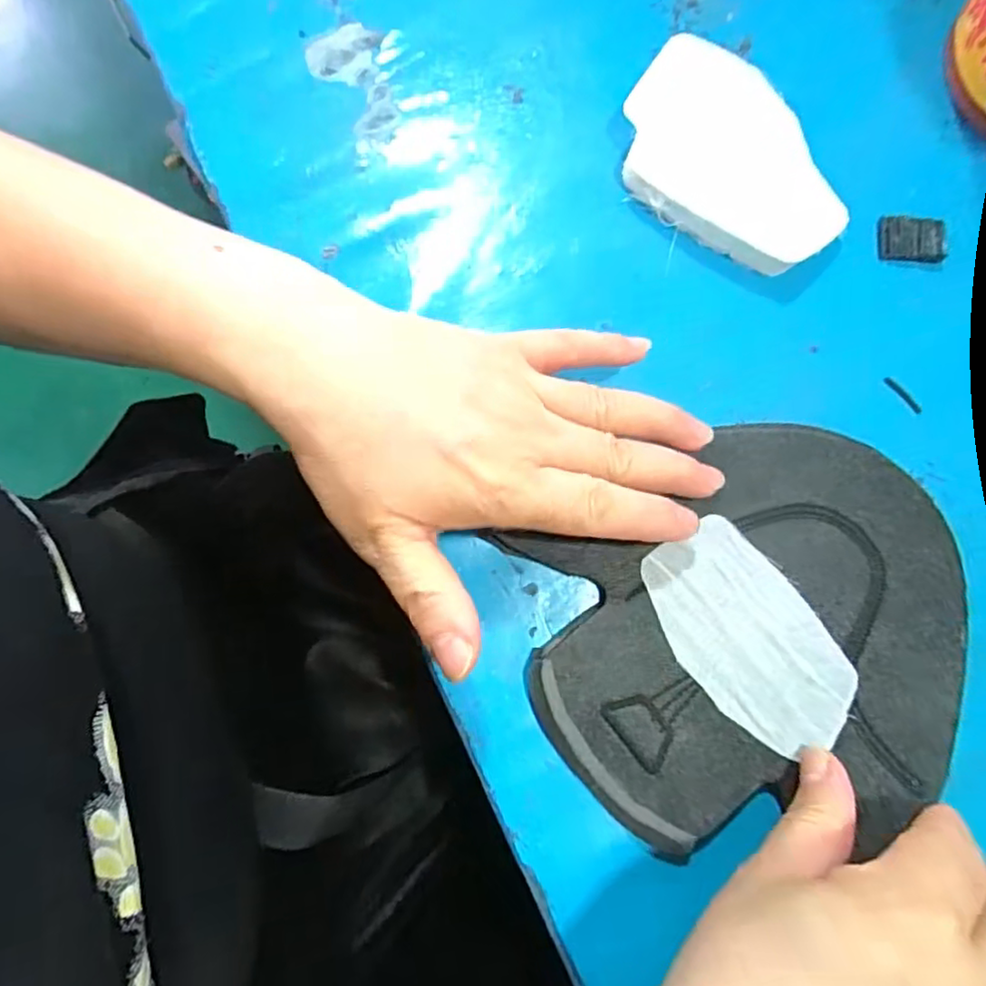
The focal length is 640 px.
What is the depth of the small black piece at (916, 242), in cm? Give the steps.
Edges: (876, 239), (946, 239)
Physical size ≈ 3.1 cm
Apparent size = 946 - 876 = 70 px
Depth = focal length * physical size / apparent size = 640 * 3.1 / 70 = 28.3 cm
